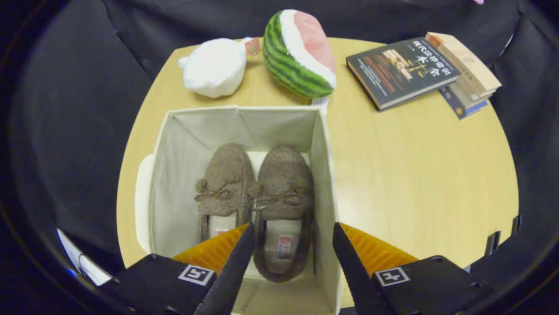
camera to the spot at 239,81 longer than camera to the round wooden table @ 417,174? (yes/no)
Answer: yes
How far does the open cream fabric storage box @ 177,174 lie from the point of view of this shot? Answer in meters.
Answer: 0.241 m
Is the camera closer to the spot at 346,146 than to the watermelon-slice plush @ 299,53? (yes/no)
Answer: no
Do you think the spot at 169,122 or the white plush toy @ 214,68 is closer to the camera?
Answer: the spot at 169,122
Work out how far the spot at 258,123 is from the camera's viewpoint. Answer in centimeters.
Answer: 24.7 cm
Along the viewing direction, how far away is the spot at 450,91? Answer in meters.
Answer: 0.341 m
